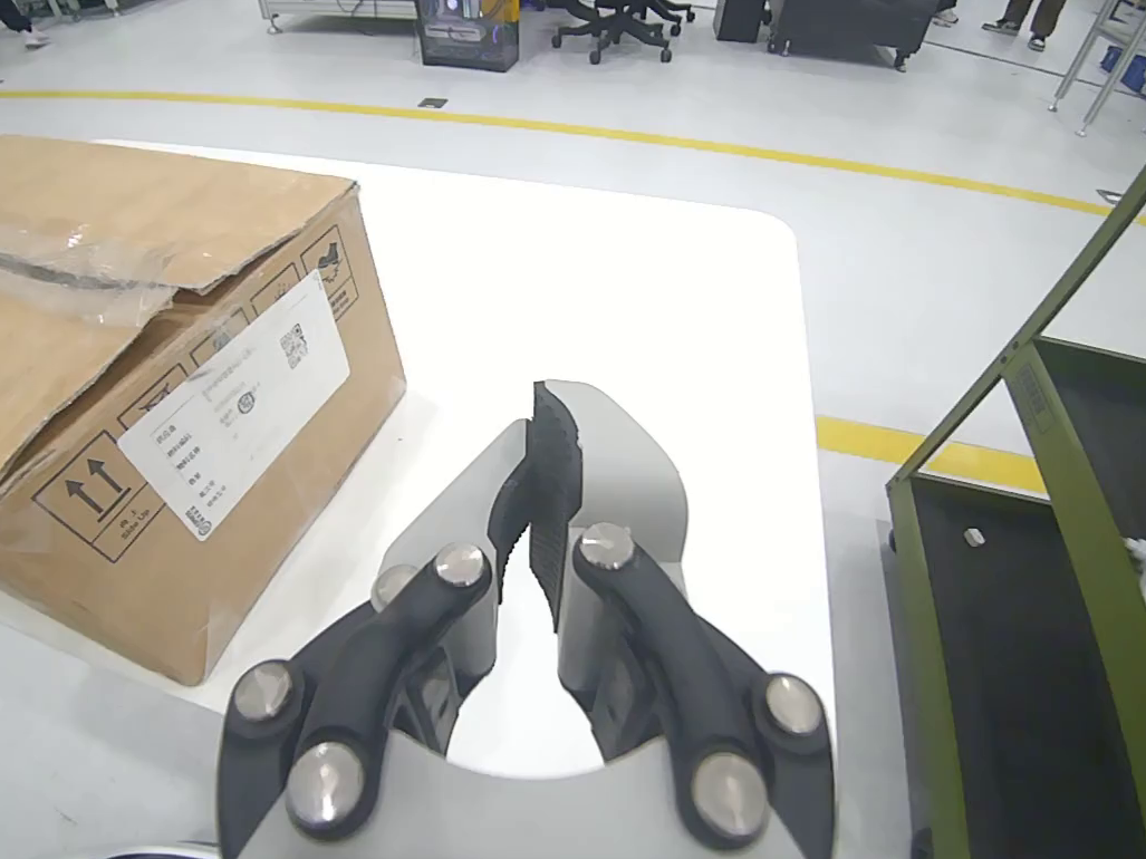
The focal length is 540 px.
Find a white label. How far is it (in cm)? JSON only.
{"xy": [234, 413], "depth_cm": 25.9}
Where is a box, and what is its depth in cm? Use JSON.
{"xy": [116, 372], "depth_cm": 20.9}
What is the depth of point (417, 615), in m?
0.079
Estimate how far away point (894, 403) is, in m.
1.290
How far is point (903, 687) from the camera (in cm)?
84.9
